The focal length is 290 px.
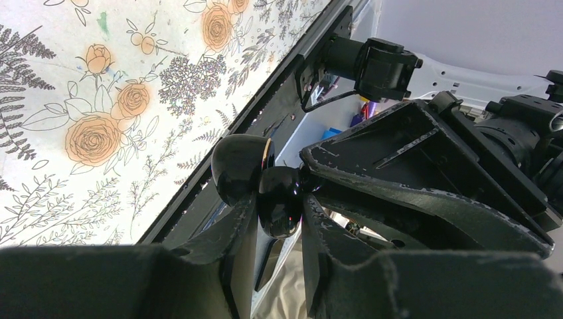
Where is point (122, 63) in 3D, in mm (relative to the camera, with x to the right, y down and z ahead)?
(-115, -71, 203)

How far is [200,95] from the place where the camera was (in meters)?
0.282

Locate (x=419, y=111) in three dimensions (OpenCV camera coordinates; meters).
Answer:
(0.078, -0.029, 0.162)

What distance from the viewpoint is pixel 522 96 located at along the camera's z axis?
268mm

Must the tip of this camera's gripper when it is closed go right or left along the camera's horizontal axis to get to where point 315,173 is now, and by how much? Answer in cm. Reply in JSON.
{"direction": "right", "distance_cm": 1.8}

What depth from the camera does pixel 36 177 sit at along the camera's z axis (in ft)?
0.599

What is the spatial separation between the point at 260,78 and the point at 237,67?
5.5 cm

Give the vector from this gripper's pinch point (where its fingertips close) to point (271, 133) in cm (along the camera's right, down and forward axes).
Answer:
(-1.6, -6.4, 30.1)

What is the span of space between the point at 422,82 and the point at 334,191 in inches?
24.29

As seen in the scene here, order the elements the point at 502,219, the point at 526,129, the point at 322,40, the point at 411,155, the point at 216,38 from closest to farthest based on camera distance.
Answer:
the point at 502,219, the point at 411,155, the point at 526,129, the point at 216,38, the point at 322,40

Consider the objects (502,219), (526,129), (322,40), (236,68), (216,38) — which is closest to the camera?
(502,219)

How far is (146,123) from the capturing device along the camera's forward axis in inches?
9.46

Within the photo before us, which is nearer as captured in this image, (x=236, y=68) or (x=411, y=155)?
(x=411, y=155)

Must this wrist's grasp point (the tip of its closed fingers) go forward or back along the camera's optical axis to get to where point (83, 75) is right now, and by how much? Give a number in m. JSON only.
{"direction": "forward", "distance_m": 0.034}

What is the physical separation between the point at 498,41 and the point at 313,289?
0.787 meters

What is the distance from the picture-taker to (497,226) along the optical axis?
5.33 inches

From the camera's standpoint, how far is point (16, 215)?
18.1 centimetres

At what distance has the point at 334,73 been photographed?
496 mm

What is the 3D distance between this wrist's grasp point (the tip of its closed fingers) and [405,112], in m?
0.089

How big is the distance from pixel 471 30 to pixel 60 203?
2.642 ft

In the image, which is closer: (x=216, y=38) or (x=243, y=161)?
(x=243, y=161)

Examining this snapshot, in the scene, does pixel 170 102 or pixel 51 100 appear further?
pixel 170 102

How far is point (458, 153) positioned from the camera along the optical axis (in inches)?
5.96

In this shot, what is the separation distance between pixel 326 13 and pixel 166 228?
0.401m

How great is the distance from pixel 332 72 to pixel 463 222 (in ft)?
1.308

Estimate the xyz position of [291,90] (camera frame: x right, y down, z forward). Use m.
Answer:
(0.013, -0.113, 0.448)

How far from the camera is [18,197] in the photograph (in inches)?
6.98
